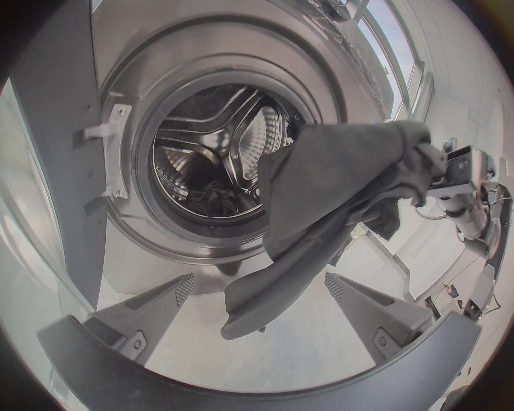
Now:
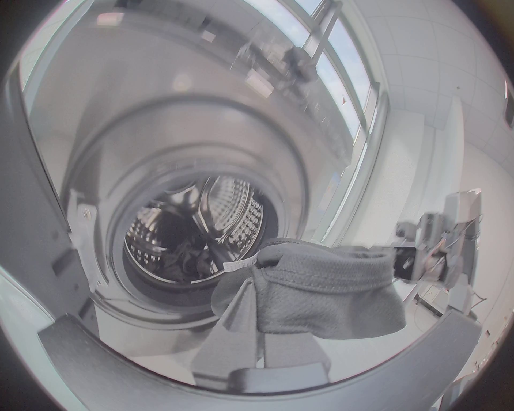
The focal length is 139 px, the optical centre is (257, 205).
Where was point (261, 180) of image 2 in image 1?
[297, 98]
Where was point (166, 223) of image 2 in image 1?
[197, 166]
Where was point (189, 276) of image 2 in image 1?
[213, 212]
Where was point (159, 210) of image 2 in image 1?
[190, 152]
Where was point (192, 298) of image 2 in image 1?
[213, 231]
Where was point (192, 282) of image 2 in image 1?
[215, 217]
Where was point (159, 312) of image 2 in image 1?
[176, 239]
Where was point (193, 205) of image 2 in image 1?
[223, 149]
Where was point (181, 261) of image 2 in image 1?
[207, 198]
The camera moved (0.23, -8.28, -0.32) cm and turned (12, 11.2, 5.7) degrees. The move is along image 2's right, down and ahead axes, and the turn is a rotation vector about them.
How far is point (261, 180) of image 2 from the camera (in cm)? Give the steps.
Match in image 1: (297, 98)
Lens distortion: too large to triangulate
Depth ≈ 20.8 cm
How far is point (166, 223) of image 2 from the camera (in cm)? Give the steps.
Match in image 1: (197, 166)
Lens distortion: too large to triangulate
Depth ≈ 43.5 cm
